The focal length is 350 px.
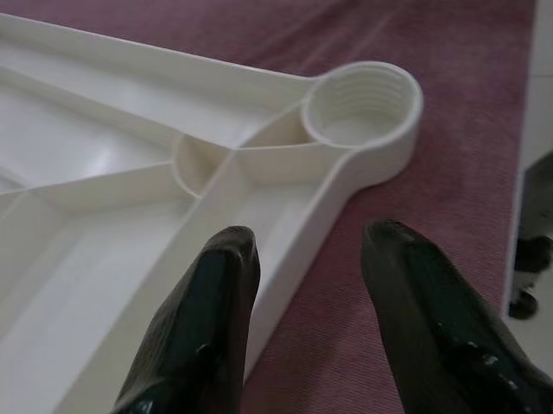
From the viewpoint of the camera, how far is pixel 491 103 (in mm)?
188

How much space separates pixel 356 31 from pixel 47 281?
25.6 centimetres

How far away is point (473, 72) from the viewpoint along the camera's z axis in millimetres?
201

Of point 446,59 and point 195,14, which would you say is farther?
point 195,14

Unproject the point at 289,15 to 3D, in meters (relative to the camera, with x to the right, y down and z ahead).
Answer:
(0.008, -0.153, 0.281)

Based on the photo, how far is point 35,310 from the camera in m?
0.20

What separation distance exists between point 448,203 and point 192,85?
18.9 centimetres

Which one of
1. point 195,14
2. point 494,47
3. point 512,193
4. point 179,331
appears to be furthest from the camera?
point 195,14

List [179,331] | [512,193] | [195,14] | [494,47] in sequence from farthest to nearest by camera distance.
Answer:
[195,14], [494,47], [512,193], [179,331]

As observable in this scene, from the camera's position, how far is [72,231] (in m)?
0.21

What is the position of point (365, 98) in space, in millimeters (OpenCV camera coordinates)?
(47, -59, 190)

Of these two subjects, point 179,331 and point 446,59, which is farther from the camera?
point 446,59

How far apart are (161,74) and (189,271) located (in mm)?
244

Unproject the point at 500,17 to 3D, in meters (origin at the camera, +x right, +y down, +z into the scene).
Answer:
(0.136, -0.116, 0.214)

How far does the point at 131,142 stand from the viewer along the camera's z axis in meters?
0.24

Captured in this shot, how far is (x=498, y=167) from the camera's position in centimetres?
16.9

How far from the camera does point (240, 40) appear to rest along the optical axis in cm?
28.5

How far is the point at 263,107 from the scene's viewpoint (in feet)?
0.72

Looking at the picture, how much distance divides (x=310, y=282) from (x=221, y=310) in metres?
0.11

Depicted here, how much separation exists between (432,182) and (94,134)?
0.23 m

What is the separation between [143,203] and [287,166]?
0.09 metres

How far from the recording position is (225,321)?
0.202 ft
